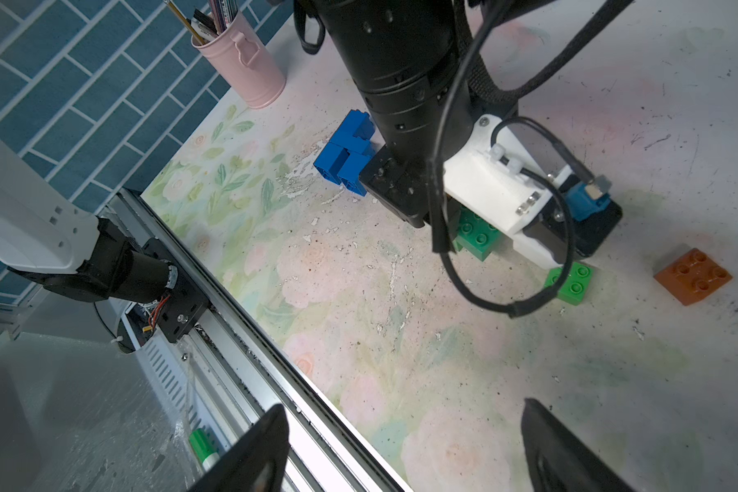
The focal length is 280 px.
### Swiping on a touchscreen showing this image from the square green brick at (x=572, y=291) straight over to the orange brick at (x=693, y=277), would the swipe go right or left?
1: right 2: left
1

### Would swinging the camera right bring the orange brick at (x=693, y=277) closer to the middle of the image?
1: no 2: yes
2

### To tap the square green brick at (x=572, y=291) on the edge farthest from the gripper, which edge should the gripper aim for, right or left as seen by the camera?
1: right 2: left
1

